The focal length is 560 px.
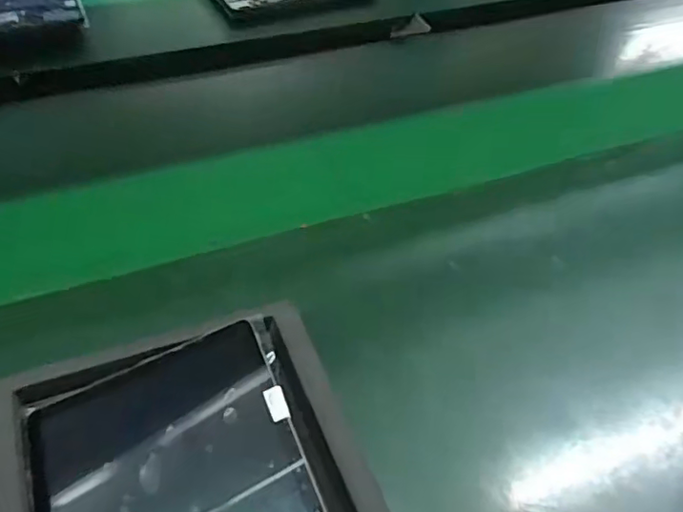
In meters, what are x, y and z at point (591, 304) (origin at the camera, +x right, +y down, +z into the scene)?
(0.224, 0.041, 0.566)

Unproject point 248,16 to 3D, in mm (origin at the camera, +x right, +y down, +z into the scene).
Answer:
(-133, -340, 760)

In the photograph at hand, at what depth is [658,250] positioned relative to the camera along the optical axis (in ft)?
2.005

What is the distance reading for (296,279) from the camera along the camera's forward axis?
0.517 metres

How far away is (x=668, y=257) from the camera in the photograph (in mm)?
607

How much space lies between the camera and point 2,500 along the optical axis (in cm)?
32.7

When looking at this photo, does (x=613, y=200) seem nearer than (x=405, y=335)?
No

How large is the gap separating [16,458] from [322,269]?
28.6 cm

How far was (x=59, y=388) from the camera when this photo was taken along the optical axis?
0.377 m

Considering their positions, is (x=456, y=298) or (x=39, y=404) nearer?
(x=39, y=404)

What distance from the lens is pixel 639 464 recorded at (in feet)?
1.516

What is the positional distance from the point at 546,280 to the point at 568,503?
7.73 inches

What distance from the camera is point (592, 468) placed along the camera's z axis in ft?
1.533

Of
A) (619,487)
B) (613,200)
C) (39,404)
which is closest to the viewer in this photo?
(39,404)

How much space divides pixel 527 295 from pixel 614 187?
7.73 inches

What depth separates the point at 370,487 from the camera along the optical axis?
38.0cm

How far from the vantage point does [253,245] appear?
0.503 metres

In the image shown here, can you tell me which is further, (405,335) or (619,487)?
(405,335)

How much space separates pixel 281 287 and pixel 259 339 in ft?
0.426

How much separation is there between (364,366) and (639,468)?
20.8 centimetres

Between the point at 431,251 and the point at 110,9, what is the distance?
0.601m

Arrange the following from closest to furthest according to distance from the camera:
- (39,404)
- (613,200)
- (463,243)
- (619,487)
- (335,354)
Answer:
(39,404), (619,487), (335,354), (463,243), (613,200)

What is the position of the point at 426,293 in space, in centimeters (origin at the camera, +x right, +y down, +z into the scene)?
(7.4, 3.2, 54.5)
